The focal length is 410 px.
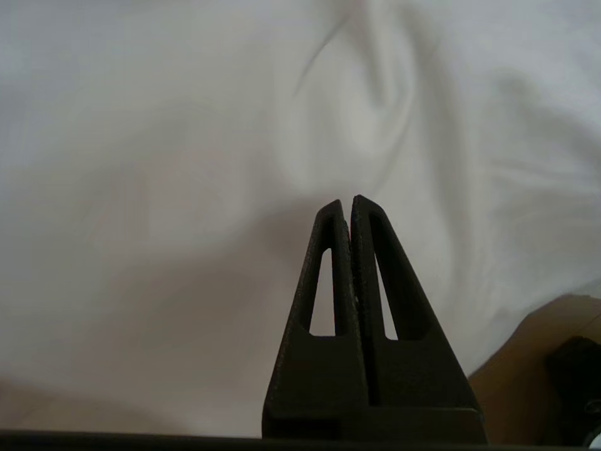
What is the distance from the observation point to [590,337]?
608 mm

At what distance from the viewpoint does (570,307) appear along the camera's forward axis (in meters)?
0.65

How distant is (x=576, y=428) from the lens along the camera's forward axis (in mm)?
415

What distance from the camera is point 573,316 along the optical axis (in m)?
0.64

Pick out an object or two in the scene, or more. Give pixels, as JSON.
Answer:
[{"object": "duvet", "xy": [161, 156]}]

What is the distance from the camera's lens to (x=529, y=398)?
0.63 metres
